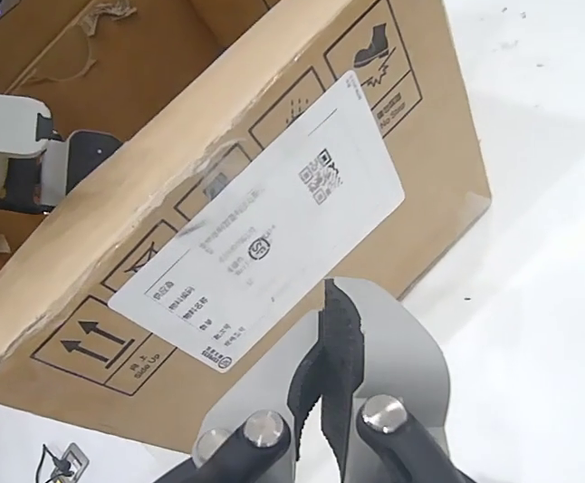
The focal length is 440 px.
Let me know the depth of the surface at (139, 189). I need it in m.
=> About 0.169 m
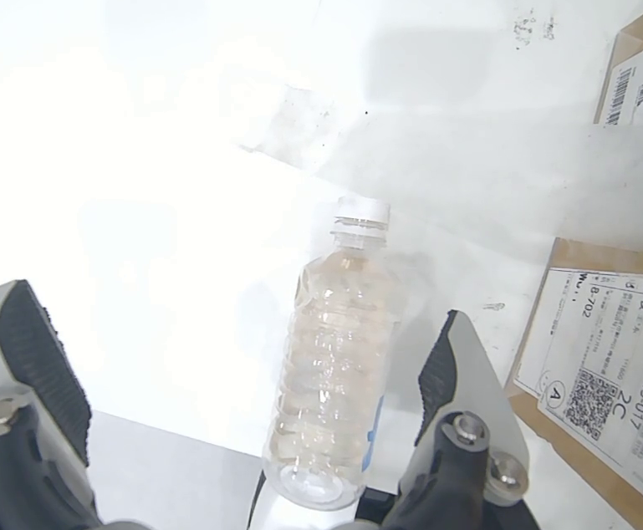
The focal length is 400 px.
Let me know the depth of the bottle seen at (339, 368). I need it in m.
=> About 0.223 m
